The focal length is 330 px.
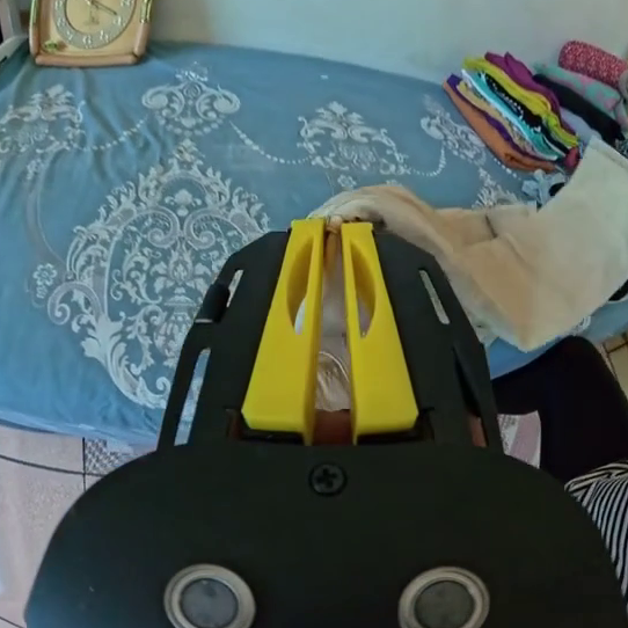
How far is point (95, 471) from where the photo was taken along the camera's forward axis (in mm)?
891

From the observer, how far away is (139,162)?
640mm

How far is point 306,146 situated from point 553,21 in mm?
1421

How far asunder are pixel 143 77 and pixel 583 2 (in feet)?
6.45

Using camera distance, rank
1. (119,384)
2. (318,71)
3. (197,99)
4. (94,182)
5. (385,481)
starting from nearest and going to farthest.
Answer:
(385,481)
(119,384)
(94,182)
(197,99)
(318,71)

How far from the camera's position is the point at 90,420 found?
45.7cm

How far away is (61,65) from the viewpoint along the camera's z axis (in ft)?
2.23

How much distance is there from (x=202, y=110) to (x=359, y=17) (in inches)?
28.96

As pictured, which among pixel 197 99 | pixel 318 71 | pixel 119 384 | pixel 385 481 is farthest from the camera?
pixel 318 71

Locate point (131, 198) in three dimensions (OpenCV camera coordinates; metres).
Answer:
(-0.392, -0.225, 0.601)

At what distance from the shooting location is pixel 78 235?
21.27 inches

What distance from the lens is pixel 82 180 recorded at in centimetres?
58.3

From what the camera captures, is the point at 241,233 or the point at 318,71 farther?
the point at 318,71

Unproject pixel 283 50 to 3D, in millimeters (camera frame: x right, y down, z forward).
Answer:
(-131, -984, 964)

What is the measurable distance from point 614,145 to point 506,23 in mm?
732

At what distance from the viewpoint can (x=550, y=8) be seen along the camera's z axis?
766mm

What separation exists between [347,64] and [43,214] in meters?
1.17

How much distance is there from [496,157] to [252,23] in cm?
105.7

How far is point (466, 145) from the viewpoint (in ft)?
3.24

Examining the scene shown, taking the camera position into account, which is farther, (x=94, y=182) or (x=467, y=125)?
(x=467, y=125)

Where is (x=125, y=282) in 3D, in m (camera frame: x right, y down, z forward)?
(-0.339, -0.043, 0.535)

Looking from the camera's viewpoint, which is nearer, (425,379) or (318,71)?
(425,379)

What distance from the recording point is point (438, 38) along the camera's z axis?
37.47 inches
